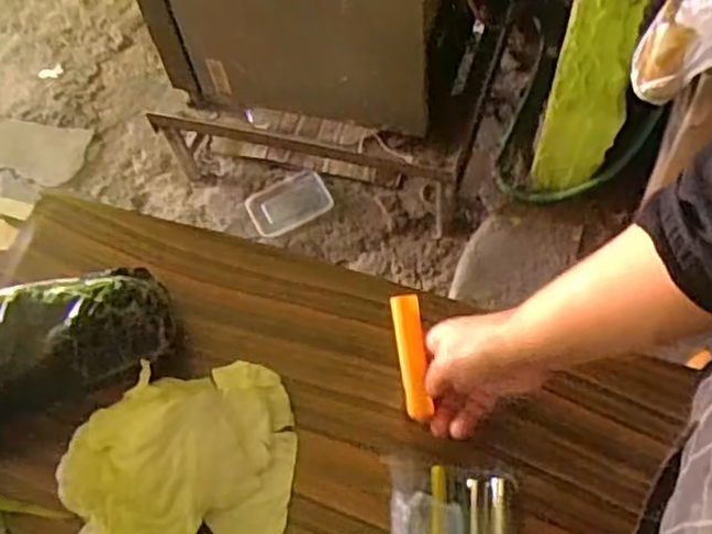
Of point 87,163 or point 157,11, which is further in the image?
point 87,163

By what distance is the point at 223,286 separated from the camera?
2.256ft

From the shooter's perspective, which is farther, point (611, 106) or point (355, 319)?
point (611, 106)

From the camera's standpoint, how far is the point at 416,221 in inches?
65.97

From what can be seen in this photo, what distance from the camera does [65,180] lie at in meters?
1.803

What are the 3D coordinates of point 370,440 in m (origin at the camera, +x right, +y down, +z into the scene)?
(0.012, 0.138, 0.618)

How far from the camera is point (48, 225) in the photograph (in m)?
0.716

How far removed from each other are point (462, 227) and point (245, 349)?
1039 millimetres

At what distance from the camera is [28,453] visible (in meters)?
0.613

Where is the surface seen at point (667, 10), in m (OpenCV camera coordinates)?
(0.407, -0.335, 1.021)

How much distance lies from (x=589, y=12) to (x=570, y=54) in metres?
0.081

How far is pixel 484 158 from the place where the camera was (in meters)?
1.827

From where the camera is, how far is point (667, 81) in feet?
3.416

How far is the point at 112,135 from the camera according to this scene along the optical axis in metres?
1.830

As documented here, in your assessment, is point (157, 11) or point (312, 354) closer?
point (312, 354)

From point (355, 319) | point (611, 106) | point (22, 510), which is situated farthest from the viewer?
point (611, 106)

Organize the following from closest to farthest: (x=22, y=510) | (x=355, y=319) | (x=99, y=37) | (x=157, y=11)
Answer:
(x=22, y=510)
(x=355, y=319)
(x=157, y=11)
(x=99, y=37)

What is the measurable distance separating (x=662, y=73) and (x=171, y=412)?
813 millimetres

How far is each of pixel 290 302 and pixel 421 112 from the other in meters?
0.910

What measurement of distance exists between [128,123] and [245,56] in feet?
1.621

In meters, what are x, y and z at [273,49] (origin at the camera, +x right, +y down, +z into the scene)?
(-0.154, -0.402, 1.438)

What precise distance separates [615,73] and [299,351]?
77.5 centimetres

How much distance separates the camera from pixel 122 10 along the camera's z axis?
2042mm
